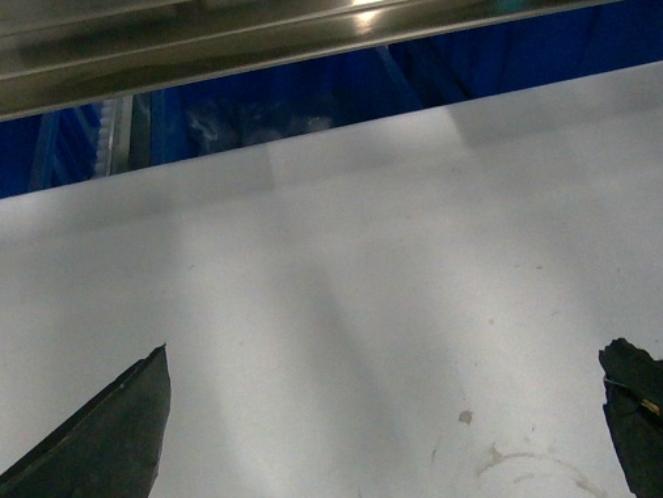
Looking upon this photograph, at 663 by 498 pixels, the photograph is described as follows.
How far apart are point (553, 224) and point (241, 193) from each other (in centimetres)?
15.6

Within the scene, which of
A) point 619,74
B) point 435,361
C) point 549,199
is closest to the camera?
point 435,361

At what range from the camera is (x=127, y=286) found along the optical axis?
24.9 cm

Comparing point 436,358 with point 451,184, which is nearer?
point 436,358

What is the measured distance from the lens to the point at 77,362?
230 millimetres

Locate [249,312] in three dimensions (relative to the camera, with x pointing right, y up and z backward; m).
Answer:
(-0.037, -0.029, -0.238)

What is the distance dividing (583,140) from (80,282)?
0.880 feet

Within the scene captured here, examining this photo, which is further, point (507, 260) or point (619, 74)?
point (619, 74)

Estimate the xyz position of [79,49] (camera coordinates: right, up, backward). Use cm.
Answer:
(-10.0, 8.0, -21.3)

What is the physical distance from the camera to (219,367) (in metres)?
0.23

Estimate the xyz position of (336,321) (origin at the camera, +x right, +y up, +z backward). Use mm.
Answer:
(2, -32, -234)

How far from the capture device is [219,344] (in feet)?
0.76

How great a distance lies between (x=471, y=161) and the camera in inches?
11.06

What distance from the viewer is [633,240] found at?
25.1cm

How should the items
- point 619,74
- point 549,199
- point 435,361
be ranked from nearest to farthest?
1. point 435,361
2. point 549,199
3. point 619,74

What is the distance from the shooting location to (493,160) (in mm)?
281

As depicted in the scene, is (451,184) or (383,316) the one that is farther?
(451,184)

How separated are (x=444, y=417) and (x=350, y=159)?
142mm

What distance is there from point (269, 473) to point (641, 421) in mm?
149

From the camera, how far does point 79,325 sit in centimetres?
24.0

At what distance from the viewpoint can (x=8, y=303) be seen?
0.25 m

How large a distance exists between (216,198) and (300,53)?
0.293ft
